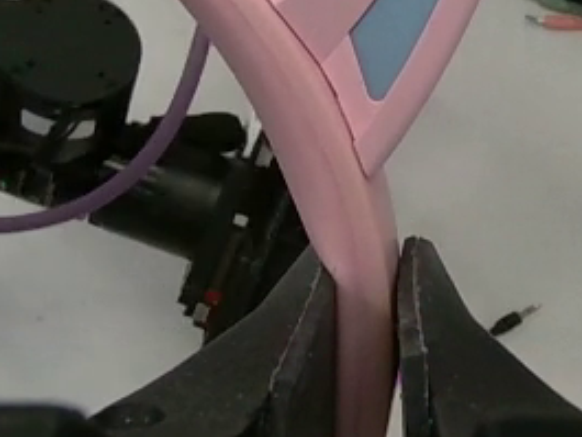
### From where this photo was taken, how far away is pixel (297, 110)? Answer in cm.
11.8 cm

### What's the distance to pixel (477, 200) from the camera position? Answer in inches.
20.7 in

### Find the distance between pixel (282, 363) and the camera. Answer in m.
0.094 m

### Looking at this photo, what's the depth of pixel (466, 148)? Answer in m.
0.542 m

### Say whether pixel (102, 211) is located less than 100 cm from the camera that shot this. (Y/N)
Y

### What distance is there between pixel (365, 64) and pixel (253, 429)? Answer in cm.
6.0 cm

